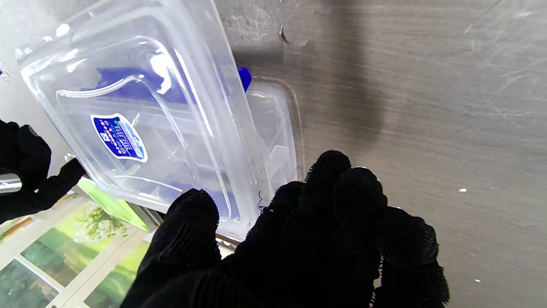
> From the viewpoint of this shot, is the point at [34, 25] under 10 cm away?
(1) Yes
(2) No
(2)
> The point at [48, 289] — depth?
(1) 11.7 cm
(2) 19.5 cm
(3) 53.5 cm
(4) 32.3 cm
(3)
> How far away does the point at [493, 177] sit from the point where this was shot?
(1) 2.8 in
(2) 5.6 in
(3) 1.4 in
(2)
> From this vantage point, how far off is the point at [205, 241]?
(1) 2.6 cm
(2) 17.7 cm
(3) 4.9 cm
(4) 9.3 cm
(4)
